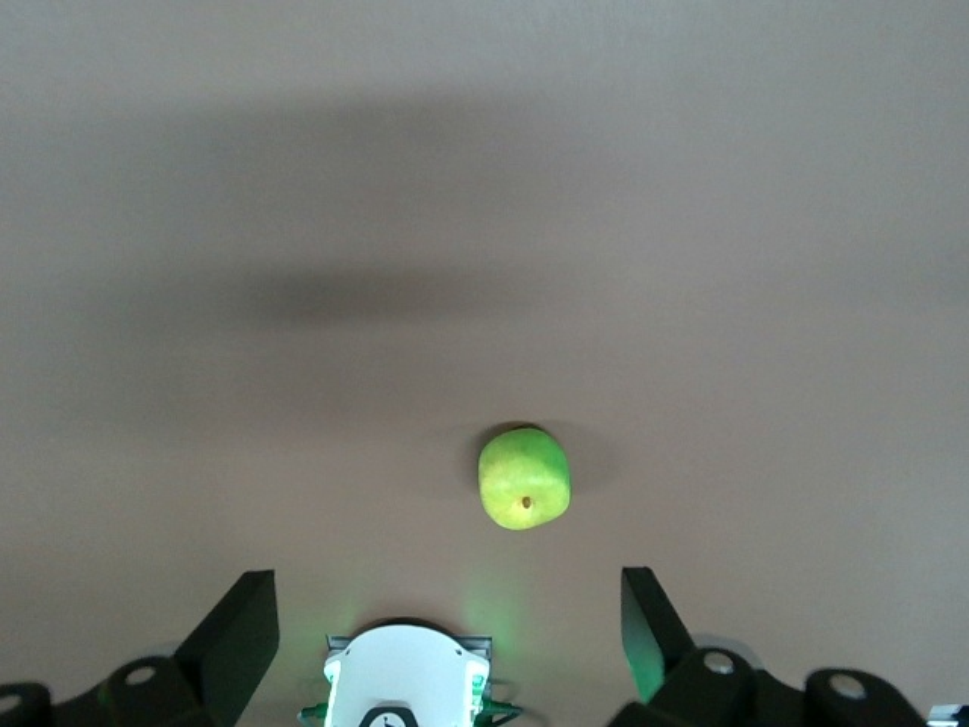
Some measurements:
**If we only count the gripper's forward direction, how far is the apple from the fingertips (millimetres)? Number only.**
295

**gripper to the apple: go left or go right?**
right

